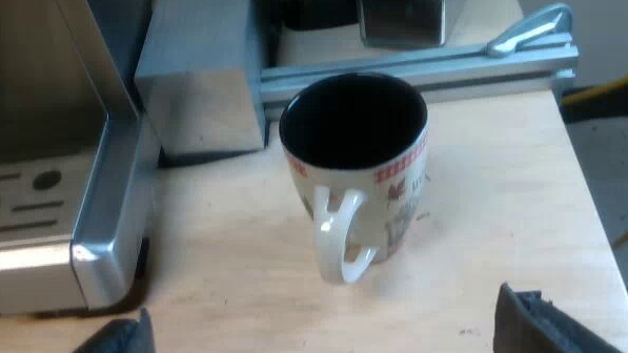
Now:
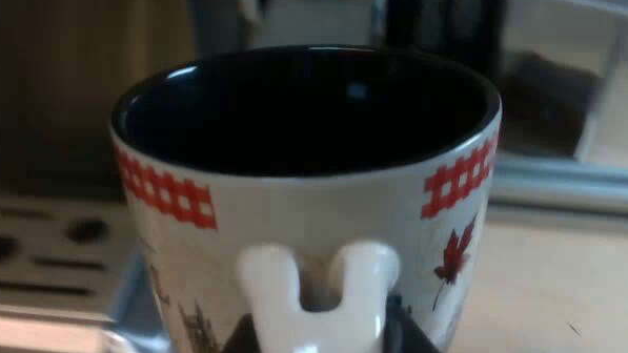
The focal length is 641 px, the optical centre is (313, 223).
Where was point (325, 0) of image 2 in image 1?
out of view
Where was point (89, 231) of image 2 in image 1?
[50, 181]
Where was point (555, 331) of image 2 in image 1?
hidden
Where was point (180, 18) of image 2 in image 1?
[75, 4]
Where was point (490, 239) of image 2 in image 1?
hidden
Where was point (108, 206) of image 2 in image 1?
[62, 159]
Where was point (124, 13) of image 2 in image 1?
[32, 9]
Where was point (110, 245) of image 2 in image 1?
[66, 187]
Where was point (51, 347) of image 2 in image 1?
[35, 263]
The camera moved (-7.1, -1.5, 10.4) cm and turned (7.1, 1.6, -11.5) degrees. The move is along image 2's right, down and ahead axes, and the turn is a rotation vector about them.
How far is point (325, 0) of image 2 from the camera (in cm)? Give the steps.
In image 1: out of view, so can't triangulate
Depth ≈ 49.1 cm
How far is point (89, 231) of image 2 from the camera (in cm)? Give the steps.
In image 1: (50, 181)
Lens distortion: small
Corrected for the turn = (50, 181) rotated by (-7.1, -1.6, 11.5) degrees = (36, 206)
Disparity in x = 36 - 89 = -53 px
Pixels from centre = 36 - 313 = -277 px
Depth = (focal length · move right - pixels from centre · move ahead) / disparity = (641 · (-7.1) - (-277) · 10.4) / (-53) = (-4551.1 - (-2880.8)) / (-53) = -1670.3 / (-53) = 31.5 cm
